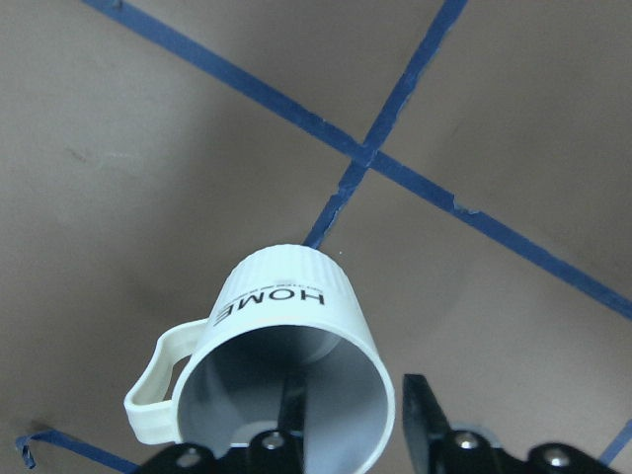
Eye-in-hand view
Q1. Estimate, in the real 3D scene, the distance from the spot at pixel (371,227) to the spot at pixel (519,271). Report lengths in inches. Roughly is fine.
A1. 4in

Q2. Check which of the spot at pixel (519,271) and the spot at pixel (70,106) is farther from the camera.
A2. the spot at pixel (519,271)

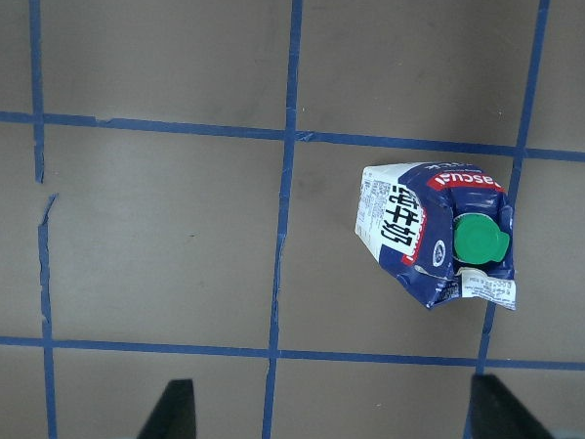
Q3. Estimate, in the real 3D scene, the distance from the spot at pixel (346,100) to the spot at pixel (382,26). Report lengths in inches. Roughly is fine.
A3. 3in

